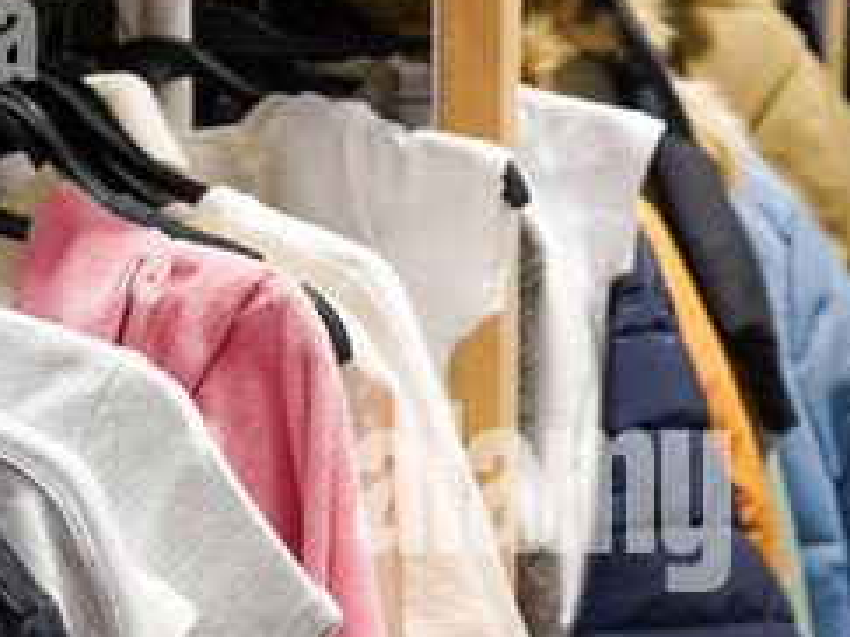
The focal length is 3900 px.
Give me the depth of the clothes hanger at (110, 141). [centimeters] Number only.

251.7

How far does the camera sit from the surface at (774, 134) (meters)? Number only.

3.529

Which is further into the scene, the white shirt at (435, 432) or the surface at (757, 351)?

surface at (757, 351)

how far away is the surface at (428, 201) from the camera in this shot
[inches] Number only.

104.2

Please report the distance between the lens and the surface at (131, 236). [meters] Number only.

2.316

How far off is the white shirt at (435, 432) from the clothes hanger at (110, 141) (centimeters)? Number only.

28.5

